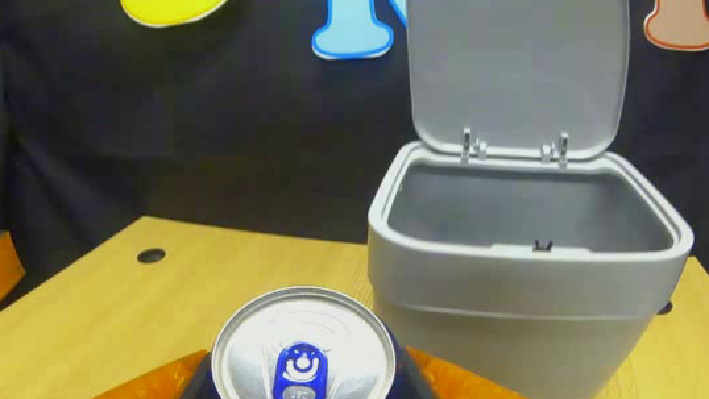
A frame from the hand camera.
> Could you estimate how far the wooden table near (x=116, y=324) is from the camera? I need it in centimeters.
47.8 centimeters
> Ranking the grey desktop bin near (x=527, y=291) and the blue pop can near (x=303, y=335) by distance from the camera, which comes out farther?
The grey desktop bin
> Pixel (x=654, y=137) is how far from the camera? I need it in centimeters.
53.2 centimeters
> What distance separates pixel (x=505, y=188) from the camera? I need it in centimeters.
39.1 centimeters
> What's the camera's distance to pixel (x=592, y=357)? I need it in centimeters.
23.3 centimeters
> Between pixel (x=309, y=7) and pixel (x=195, y=190), which is nearer the lens?
Pixel (x=309, y=7)
